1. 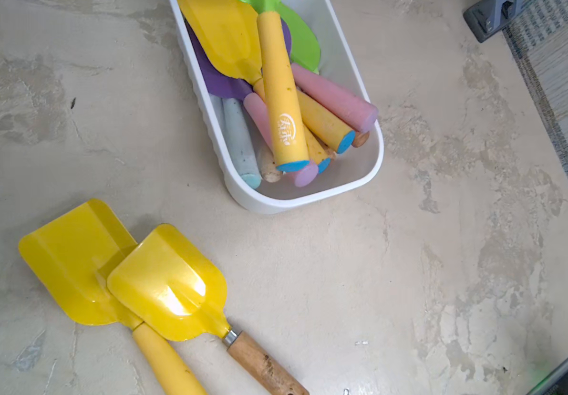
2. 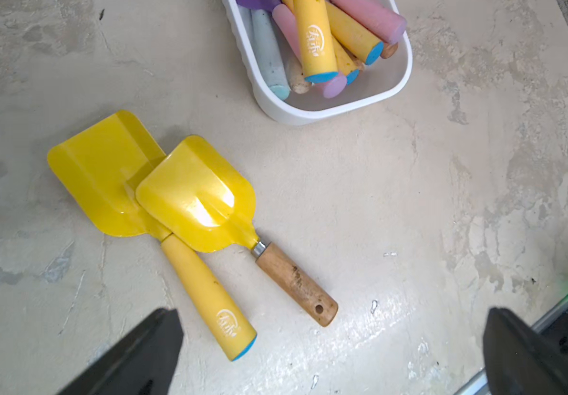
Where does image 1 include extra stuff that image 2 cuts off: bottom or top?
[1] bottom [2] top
2
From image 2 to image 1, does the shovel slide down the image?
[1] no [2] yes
2
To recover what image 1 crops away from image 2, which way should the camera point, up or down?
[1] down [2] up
1
